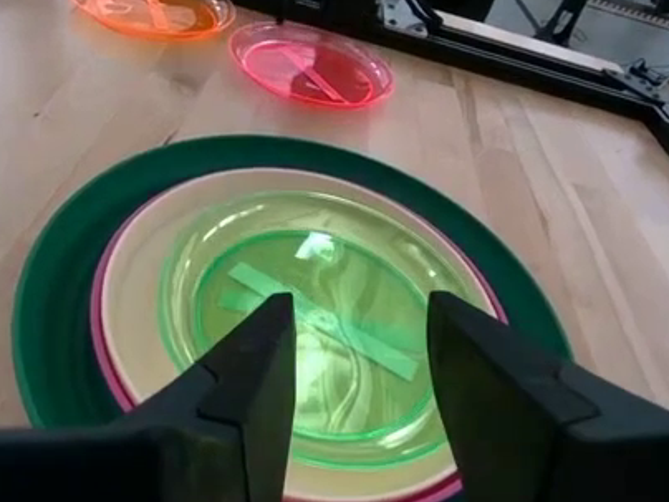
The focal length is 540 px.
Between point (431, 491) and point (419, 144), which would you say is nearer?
point (431, 491)

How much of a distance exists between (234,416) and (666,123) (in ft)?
2.249

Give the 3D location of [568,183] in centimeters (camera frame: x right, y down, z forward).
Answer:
(20.5, -6.0, 48.2)

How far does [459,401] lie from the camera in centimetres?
8.9

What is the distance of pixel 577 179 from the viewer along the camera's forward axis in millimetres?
492

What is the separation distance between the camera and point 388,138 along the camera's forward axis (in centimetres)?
45.4

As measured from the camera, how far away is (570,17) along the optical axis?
3.517 metres

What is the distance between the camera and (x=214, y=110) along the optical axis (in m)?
0.414

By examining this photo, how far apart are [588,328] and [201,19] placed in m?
0.437

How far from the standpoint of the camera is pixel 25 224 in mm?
279

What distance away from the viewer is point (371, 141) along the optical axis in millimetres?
442

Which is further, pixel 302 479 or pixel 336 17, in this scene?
pixel 336 17

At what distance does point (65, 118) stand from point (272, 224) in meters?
0.185

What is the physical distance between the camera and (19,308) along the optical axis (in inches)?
7.93

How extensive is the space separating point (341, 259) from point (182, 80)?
0.244 m

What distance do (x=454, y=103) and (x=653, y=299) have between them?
261 mm

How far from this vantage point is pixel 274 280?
0.270 meters

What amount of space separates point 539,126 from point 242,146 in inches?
14.46

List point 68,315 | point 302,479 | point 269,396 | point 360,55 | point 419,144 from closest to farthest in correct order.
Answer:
point 269,396 < point 302,479 < point 68,315 < point 419,144 < point 360,55

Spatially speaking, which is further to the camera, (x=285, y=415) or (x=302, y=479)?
(x=302, y=479)

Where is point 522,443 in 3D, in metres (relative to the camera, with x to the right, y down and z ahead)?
(0.023, 0.024, 0.069)

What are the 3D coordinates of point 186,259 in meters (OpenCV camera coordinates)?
(-0.071, 0.004, 0.254)

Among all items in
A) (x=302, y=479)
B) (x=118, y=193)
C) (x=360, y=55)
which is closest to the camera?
(x=302, y=479)
